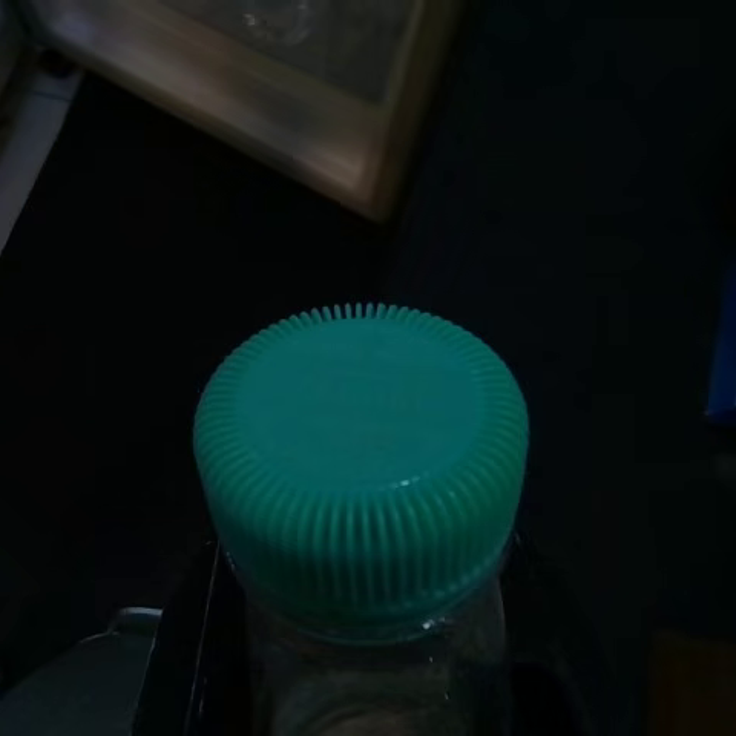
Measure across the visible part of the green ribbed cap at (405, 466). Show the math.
Real span ≈ 3.3 cm
Endpoints: (198, 466), (523, 466)
Span in the image = 523 − 198 = 325 px
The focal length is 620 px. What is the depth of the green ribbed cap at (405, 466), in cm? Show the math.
Depth = focal length × real span / span in the image = 620 × 3.3 / 325 = 6.3 cm
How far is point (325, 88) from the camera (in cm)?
55.7
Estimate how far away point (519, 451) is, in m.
0.062
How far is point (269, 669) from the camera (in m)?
0.069
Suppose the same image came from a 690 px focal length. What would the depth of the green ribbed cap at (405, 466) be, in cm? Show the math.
Depth = focal length × real span / span in the image = 690 × 3.3 / 325 = 7.0 cm
